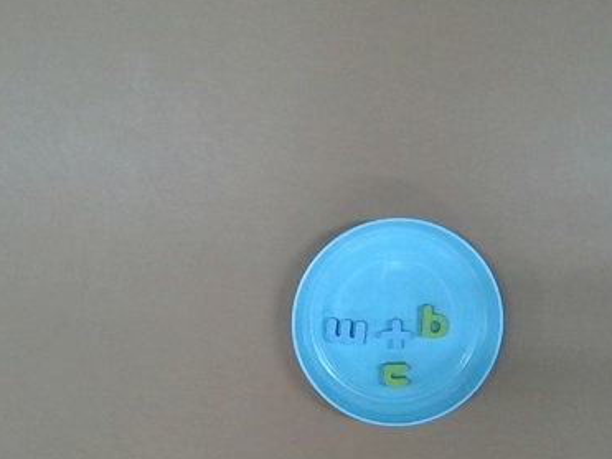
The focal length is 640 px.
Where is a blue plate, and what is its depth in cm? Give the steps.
Location: (400, 311)
Opposite edges: (292, 321), (502, 321)
Apparent span = 502 - 292 = 210 px
Actual span: about 19.8 cm
Depth = focal length * actual span / apparent span = 640 * 19.8 / 210 = 60.3 cm
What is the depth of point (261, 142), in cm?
60.7
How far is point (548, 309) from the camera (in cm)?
63.2
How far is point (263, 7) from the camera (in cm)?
59.1
